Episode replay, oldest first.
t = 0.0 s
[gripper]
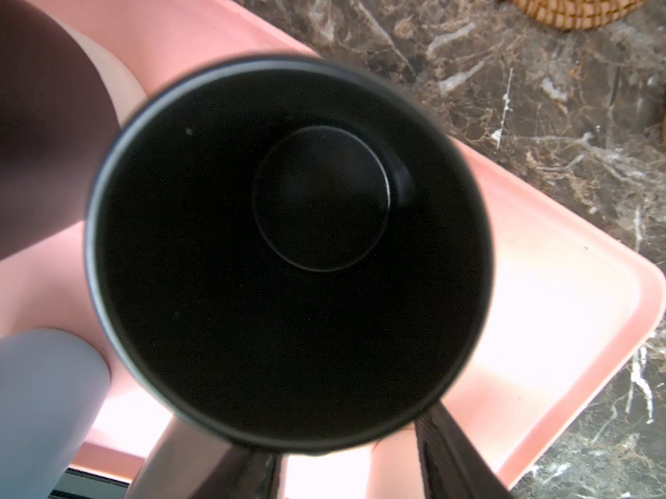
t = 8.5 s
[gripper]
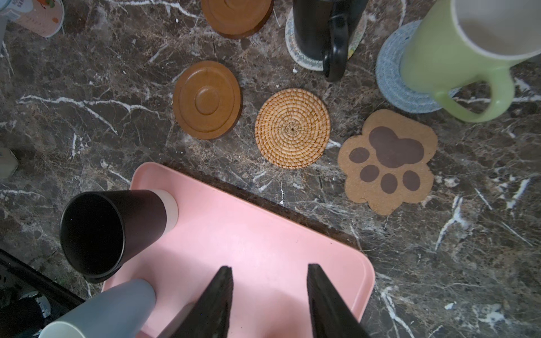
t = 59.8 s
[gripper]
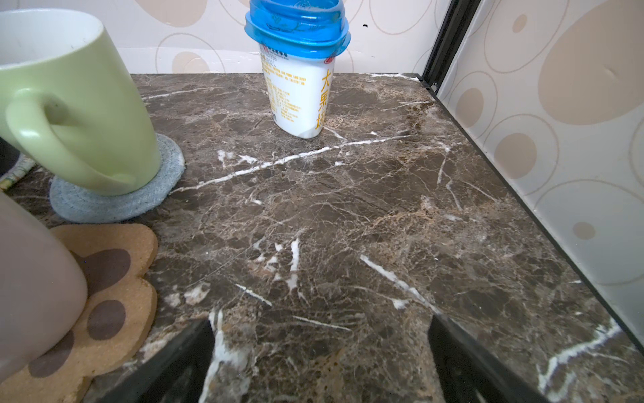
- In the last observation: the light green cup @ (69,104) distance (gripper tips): 17.6 cm
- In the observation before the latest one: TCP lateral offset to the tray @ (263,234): 0.7 cm to the left
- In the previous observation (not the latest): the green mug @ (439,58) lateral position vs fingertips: 15.2 cm to the right
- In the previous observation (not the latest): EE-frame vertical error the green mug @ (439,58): 9.3 cm up
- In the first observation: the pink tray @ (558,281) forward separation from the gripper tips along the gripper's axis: 8.0 cm
